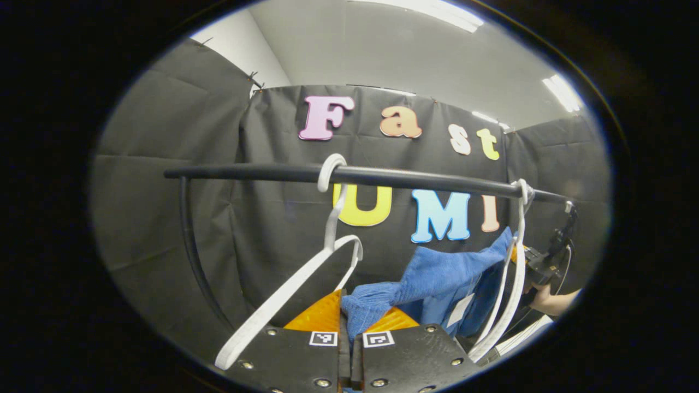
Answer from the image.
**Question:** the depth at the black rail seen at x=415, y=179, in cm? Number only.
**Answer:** 14.7

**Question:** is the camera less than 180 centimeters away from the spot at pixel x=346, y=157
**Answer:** Yes.

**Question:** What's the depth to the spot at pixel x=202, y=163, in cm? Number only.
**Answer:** 56.5

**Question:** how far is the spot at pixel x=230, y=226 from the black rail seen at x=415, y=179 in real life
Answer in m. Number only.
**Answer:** 0.892

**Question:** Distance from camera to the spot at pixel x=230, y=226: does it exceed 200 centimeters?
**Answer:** No.

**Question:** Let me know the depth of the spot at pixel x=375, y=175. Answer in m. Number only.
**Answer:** 0.145

